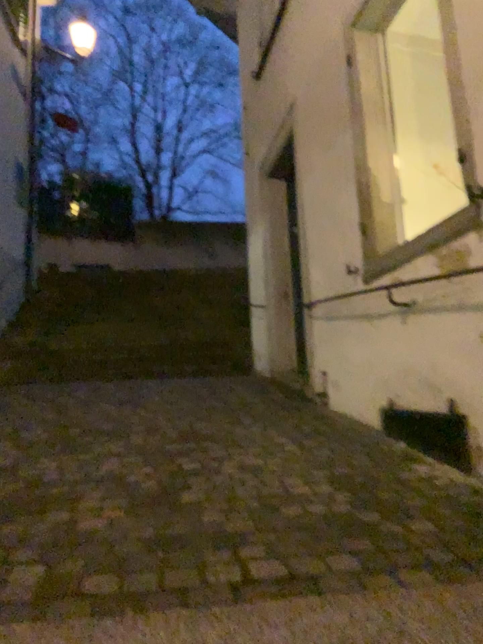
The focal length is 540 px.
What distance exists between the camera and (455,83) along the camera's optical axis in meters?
2.37

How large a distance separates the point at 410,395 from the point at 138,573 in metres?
1.79

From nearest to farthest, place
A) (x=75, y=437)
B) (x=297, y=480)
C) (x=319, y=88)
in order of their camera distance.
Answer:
(x=297, y=480), (x=75, y=437), (x=319, y=88)

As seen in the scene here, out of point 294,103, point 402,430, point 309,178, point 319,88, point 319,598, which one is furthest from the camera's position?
point 294,103

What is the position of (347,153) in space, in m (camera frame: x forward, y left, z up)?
(3.67, -0.72, 1.10)

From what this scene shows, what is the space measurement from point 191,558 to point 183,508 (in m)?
0.43

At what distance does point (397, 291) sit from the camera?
9.71 feet

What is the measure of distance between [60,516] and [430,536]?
127 cm

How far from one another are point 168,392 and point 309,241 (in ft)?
6.14

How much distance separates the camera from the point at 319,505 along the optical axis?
6.43 ft

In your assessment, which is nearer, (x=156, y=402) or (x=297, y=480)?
(x=297, y=480)

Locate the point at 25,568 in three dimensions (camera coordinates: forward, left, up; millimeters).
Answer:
(1525, 607, -714)

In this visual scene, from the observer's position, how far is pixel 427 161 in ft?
11.2

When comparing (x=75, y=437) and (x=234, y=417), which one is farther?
(x=234, y=417)

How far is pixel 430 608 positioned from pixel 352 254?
2696 mm

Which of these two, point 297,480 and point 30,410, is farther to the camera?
point 30,410

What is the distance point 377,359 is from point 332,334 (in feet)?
2.89

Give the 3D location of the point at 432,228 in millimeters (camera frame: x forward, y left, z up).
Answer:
(2562, -910, 408)

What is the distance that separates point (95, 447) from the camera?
2957 mm

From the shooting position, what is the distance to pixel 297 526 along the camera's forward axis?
178 centimetres

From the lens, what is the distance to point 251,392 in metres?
4.86

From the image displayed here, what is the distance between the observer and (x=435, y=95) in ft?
11.8

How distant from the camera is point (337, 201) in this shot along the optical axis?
3846 millimetres
